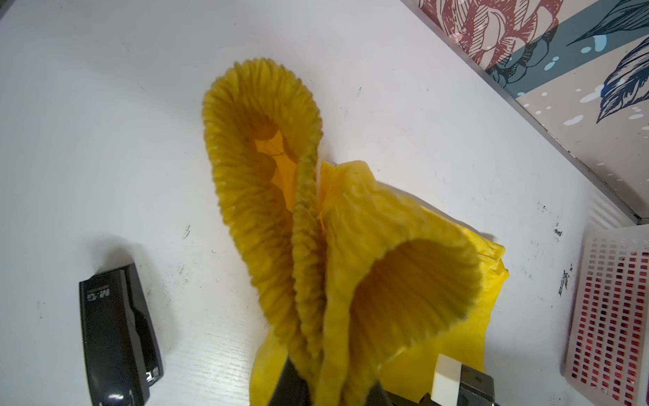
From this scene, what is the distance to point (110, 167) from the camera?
20.9 centimetres

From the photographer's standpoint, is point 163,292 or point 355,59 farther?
point 355,59

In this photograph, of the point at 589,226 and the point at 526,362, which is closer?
the point at 526,362

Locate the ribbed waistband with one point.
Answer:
(260, 174)

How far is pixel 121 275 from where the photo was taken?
190 millimetres

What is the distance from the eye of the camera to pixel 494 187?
39.2 cm

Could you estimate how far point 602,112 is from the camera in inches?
16.27

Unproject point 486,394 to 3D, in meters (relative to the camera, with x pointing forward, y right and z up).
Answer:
(0.197, 0.134, -0.147)

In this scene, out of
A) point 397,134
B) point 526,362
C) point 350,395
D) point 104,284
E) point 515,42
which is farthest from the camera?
point 526,362

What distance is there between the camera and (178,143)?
22.8 centimetres

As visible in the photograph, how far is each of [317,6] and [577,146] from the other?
0.593m

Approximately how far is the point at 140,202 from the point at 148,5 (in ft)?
0.572

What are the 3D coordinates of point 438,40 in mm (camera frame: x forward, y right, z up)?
(351, 173, 230)

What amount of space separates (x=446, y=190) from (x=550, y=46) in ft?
0.857

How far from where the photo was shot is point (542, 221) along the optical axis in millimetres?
438

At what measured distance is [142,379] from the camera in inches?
7.26

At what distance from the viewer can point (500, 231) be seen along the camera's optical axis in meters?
0.396

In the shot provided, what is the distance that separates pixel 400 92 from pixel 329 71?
0.107 metres
